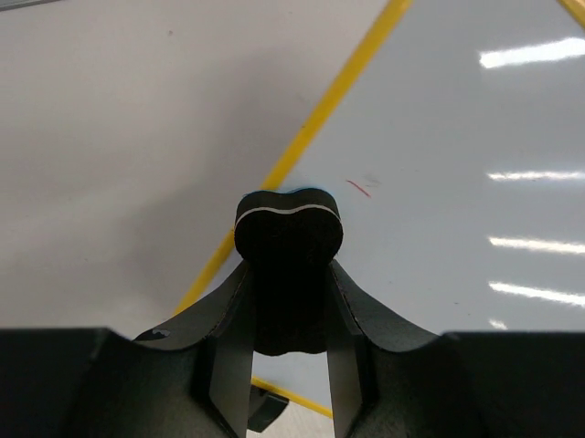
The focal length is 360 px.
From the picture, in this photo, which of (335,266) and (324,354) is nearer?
(335,266)

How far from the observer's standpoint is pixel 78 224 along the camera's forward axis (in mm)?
186

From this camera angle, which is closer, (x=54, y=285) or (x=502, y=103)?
(x=502, y=103)

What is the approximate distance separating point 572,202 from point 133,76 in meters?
0.217

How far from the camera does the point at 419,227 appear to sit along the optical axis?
141 millimetres

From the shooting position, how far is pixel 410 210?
0.451 ft

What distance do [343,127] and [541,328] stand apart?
13.7cm

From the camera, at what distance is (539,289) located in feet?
0.510

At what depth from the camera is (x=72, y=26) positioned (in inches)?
7.37

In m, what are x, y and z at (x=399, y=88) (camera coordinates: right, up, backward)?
(0.034, 0.044, -0.115)

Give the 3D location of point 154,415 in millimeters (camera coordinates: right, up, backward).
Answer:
(-18, -24, -45)

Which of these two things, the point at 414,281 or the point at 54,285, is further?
the point at 54,285

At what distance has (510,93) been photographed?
0.115 metres

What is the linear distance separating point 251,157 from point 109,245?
9.5cm

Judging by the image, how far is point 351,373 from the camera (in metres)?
0.065

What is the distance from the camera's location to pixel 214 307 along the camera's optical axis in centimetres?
9.2

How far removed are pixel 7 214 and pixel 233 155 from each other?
11.9cm

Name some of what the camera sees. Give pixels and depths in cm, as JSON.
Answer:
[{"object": "black eraser", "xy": [290, 224], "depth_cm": 12.2}]
